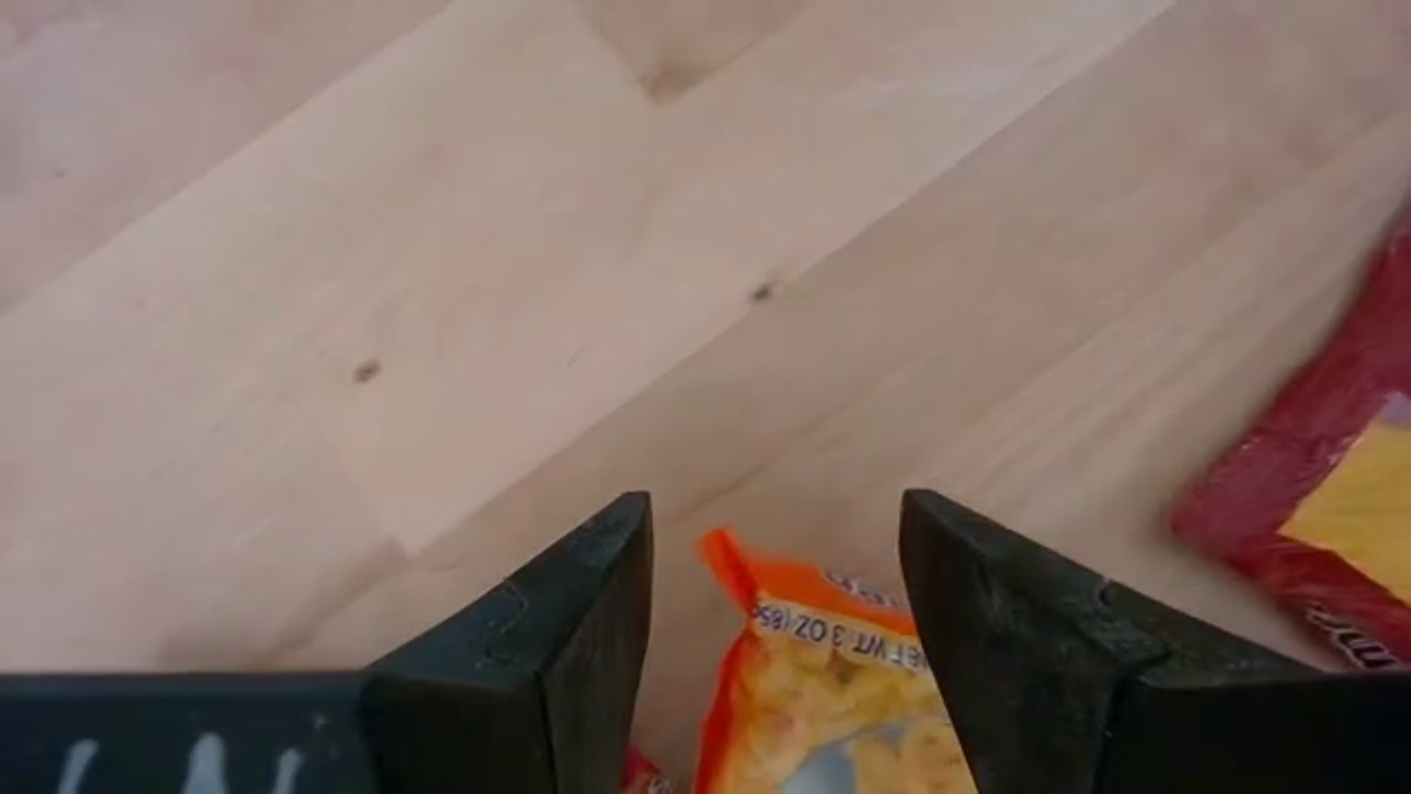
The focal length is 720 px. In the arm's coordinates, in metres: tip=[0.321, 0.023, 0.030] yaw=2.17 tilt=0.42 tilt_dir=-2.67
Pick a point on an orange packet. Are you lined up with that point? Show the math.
Orange packet: pixel (821, 684)
Spot straight below the gripper: (751, 510)
Error right in the picture ≈ 0.007 m
Error up in the picture ≈ -0.024 m
Picture right, in the arm's axes = (cos(yaw), sin(yaw)) = (cos(2.17), sin(2.17)) = (-0.564, 0.826)
Picture up, in the arm's axes = (-sin(yaw), cos(yaw)) = (-0.826, -0.564)
Move = error right × picture right + error up × picture up = 0.007 × (-0.564, 0.826) + (-0.024) × (-0.826, -0.564) = (0.016, 0.019) m
Target = tip + move = (0.321, 0.023) + (0.016, 0.019) = (0.337, 0.042) m
Length of the move = √(0.016² + 0.019²) = 0.025 m
Lined up (within 0.02 m)? 0.025 ≥ 0.02, so no
